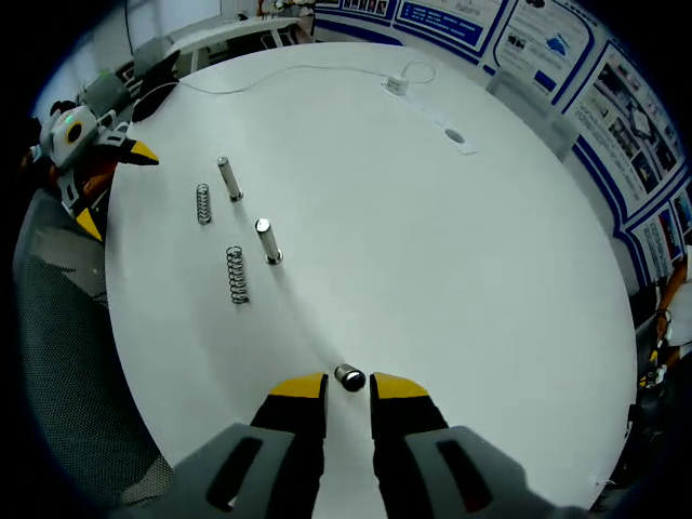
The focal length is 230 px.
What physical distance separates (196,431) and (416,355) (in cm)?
22.8

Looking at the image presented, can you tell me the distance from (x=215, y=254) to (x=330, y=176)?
0.515 ft

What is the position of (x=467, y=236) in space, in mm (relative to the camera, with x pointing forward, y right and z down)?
(257, 146, -39)

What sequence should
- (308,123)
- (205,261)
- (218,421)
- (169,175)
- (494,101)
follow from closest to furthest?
1. (218,421)
2. (205,261)
3. (169,175)
4. (308,123)
5. (494,101)

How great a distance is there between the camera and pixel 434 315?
21.3 cm

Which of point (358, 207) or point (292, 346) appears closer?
point (292, 346)

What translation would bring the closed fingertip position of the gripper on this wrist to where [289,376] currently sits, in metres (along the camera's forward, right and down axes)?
(0.049, -0.056, 0.032)

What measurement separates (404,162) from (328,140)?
0.112m

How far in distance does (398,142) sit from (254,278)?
0.278 meters

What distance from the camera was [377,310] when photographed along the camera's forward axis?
0.680ft

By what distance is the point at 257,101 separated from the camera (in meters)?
0.311

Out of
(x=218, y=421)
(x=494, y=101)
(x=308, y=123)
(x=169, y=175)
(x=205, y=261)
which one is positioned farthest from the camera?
(x=494, y=101)

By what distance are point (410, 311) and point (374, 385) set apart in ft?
0.412

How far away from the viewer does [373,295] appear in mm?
212

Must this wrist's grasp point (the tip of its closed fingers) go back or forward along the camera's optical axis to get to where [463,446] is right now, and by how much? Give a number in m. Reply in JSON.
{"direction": "back", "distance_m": 0.080}

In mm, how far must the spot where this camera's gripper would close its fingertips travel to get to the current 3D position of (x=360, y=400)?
73

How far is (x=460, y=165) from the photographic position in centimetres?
31.0

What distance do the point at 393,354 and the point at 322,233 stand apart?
13.5 centimetres

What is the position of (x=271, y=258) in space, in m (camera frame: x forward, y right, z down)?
(0.205, -0.073, -0.008)

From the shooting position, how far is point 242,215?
0.222 m

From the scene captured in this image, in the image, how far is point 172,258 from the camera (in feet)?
0.631

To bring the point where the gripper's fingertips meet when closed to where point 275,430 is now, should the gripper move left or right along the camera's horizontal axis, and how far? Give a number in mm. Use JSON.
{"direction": "left", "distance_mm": 29}

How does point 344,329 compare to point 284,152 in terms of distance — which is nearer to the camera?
point 344,329

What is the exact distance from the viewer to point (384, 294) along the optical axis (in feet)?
0.701

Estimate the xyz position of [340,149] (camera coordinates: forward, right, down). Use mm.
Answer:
(279, -14, -158)

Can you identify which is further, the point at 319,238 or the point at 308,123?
the point at 308,123

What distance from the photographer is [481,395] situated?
18.7cm
